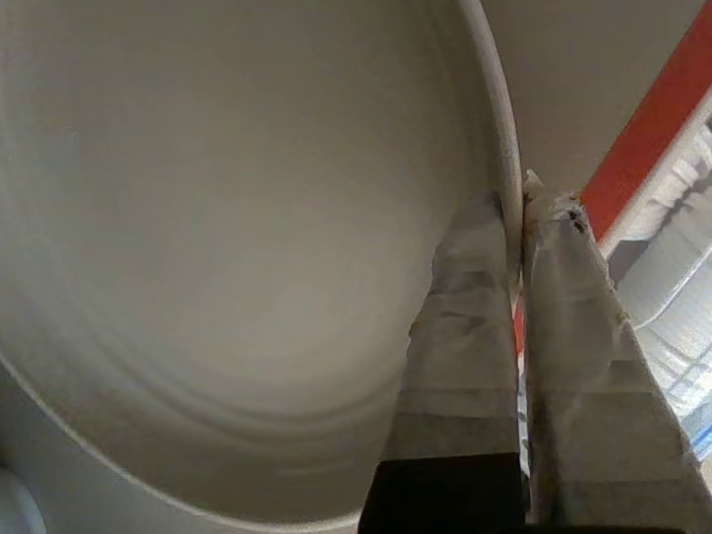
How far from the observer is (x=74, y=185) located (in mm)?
211

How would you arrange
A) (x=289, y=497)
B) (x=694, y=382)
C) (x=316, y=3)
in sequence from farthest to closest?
1. (x=694, y=382)
2. (x=289, y=497)
3. (x=316, y=3)

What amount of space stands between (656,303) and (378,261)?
0.223 metres

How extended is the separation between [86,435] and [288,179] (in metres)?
0.100

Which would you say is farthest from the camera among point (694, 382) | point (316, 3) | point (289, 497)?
point (694, 382)

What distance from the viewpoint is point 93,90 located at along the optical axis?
199mm

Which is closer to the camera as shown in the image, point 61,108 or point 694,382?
point 61,108

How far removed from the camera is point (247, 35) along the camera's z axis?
6.61 inches

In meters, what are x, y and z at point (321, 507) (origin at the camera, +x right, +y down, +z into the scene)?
(-0.009, 0.066, 0.180)

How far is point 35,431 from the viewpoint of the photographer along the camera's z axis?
1.171 ft

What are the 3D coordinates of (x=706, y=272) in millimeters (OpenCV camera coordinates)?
(182, 3, 303)

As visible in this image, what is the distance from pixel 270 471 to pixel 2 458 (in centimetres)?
25.6

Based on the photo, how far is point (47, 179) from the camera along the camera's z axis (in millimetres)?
212

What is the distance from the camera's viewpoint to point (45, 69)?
0.655ft

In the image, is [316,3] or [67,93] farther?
[67,93]

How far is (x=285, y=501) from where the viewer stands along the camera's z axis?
0.613 ft

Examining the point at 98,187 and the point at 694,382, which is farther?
the point at 694,382

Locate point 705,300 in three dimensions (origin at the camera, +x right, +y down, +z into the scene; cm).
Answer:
(18.2, 1.8, 30.3)

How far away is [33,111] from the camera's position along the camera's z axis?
206mm

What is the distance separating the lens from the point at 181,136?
7.56 inches

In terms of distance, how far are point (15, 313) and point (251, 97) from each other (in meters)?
0.105

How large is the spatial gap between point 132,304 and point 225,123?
6.9cm

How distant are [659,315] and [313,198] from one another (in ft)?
0.774
